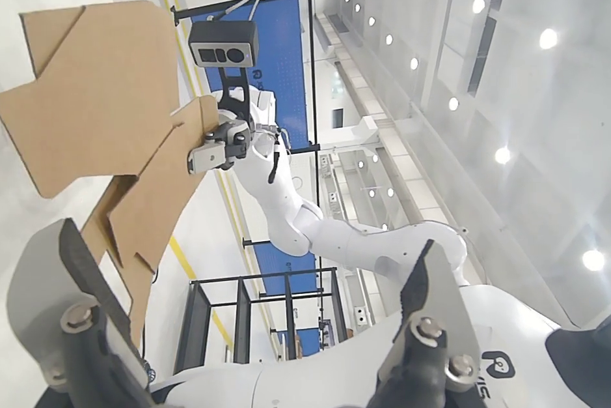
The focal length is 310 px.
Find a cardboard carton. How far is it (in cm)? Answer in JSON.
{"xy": [99, 107], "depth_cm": 15.0}
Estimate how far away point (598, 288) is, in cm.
311.0
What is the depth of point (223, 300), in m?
2.93
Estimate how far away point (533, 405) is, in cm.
30.7
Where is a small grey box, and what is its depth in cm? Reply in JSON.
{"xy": [218, 43], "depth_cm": 29.8}
